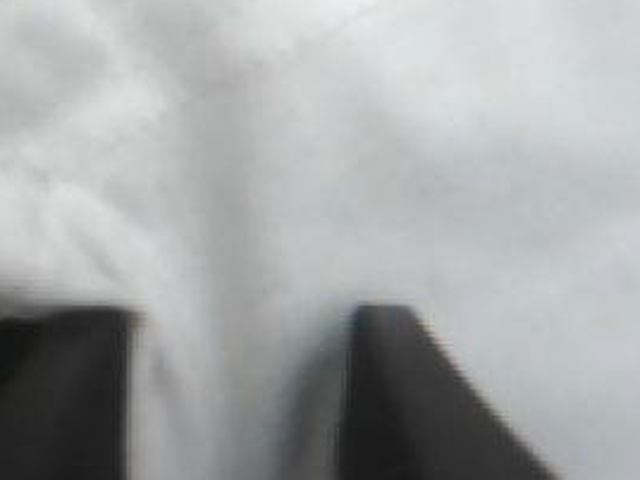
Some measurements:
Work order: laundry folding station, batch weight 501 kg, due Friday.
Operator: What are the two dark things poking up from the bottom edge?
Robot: They are the gripper's fingers.
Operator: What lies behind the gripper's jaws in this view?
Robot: A pale, softly creased surface that looks like fabric is behind the jaws.
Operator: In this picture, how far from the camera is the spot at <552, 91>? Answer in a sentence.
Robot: From where the picture was taken, the spot at <552, 91> is about 11.9 cm away.
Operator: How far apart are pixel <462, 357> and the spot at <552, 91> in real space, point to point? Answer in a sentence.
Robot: The estimated distance from the spot at <552, 91> to pixel <462, 357> is 2.9 cm.
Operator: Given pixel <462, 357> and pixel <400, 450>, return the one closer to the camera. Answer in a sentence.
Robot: In the depth comparison of pixel <462, 357> and pixel <400, 450>, the closer one is pixel <400, 450>.
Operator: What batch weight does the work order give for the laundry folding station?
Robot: The work order gives a batch weight of 501 kg.
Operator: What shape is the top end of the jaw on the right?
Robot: Flat and narrow, with a sloping right side
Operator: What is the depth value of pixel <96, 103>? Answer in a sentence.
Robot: From where the picture was taken, pixel <96, 103> is about 11.3 cm away.
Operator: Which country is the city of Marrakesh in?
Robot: Morocco
